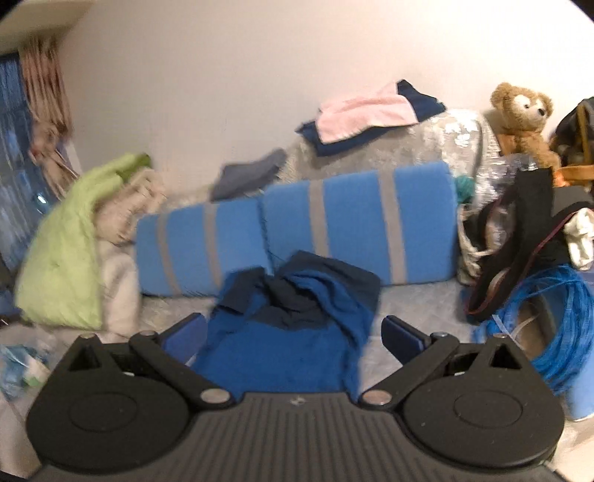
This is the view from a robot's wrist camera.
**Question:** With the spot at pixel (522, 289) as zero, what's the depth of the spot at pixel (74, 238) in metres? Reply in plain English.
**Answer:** The spot at pixel (74, 238) sits 0.245 metres further back.

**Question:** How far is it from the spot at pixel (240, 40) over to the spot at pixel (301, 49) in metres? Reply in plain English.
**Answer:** Estimated: 0.255 metres.

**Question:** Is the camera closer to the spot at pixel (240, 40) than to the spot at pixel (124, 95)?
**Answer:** Yes

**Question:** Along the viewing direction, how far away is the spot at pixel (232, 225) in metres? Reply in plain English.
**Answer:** It's roughly 0.889 metres from the lens.

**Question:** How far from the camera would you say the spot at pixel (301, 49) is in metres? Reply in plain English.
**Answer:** Roughly 0.820 metres.

